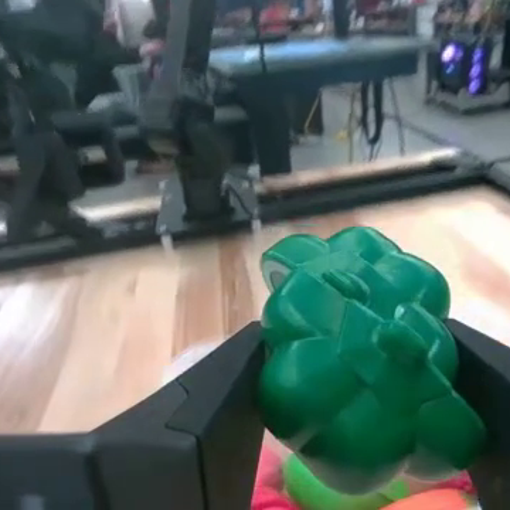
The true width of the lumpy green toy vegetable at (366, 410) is 1.4 inches.
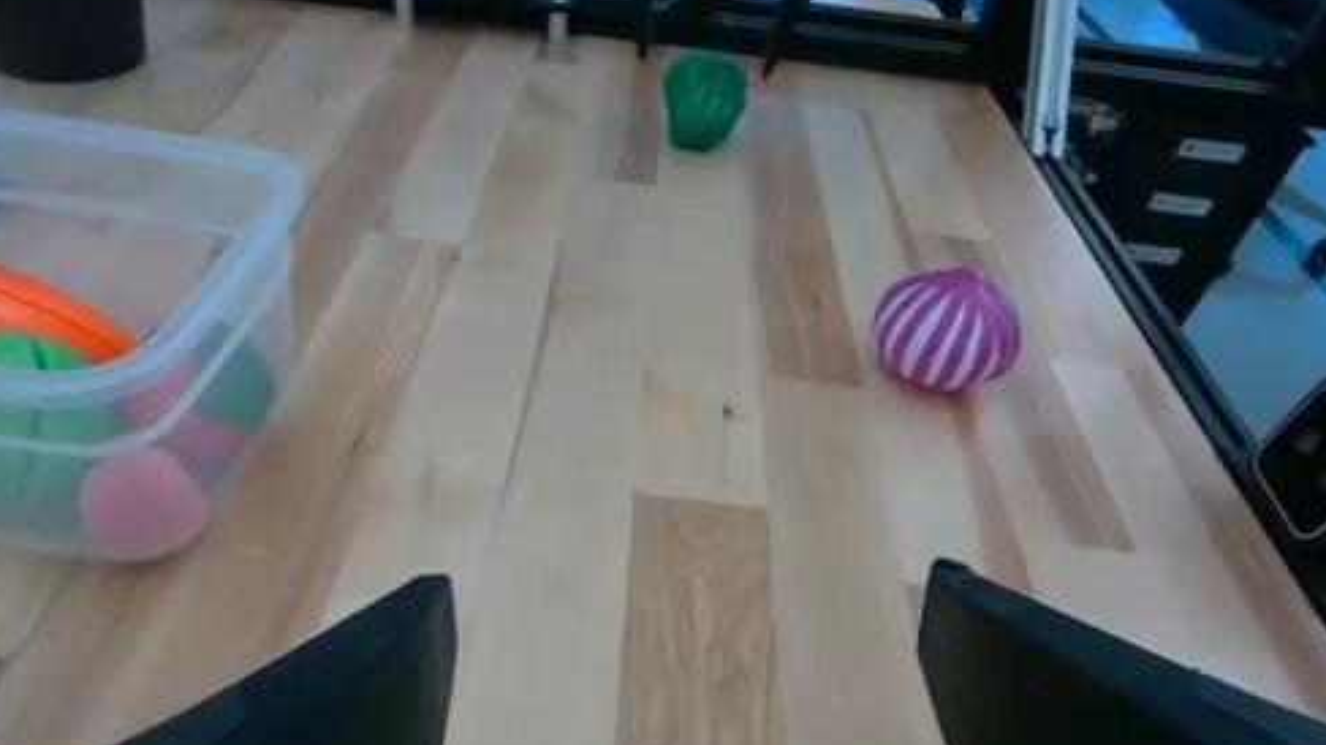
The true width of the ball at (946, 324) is 2.2 inches.
